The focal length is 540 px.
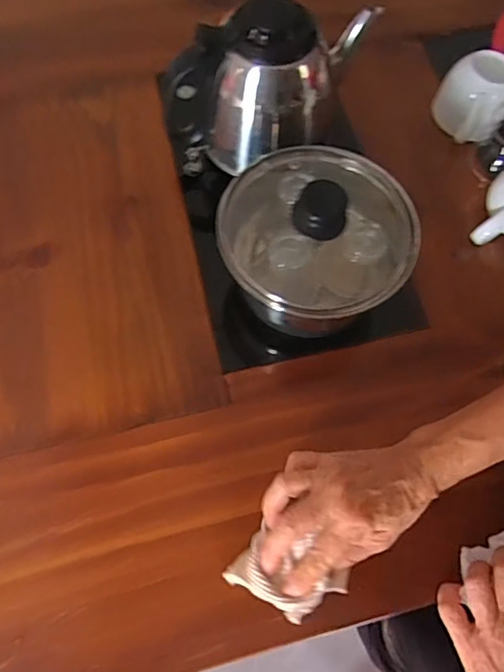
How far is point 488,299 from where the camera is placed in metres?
0.528

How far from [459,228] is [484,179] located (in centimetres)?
5.6

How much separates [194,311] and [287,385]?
4.39 inches

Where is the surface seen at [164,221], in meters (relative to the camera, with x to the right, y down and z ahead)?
(-0.088, -0.115, 0.545)

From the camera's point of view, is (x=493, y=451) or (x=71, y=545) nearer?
(x=493, y=451)

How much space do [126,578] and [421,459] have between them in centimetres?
24.3

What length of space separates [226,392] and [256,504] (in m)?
0.098

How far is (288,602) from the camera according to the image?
403 millimetres

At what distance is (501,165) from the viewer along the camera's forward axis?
0.546 m

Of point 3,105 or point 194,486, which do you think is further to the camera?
point 3,105

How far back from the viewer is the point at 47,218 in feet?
1.779

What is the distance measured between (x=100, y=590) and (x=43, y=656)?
5.7cm

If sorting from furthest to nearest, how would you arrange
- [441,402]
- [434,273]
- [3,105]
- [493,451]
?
[3,105] > [434,273] > [441,402] > [493,451]

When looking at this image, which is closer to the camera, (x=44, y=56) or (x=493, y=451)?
(x=493, y=451)

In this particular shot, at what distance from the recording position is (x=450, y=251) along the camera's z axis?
54.8 centimetres

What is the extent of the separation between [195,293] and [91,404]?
139 millimetres

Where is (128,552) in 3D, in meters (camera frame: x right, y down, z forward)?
(-0.097, 0.170, 0.428)

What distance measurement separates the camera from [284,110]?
510 millimetres

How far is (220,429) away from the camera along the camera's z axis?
465 millimetres

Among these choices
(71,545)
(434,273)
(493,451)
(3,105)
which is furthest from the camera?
(3,105)

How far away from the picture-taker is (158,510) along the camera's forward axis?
442mm

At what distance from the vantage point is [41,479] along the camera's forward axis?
0.446 meters

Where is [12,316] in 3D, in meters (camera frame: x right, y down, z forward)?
(-0.220, -0.018, 0.498)
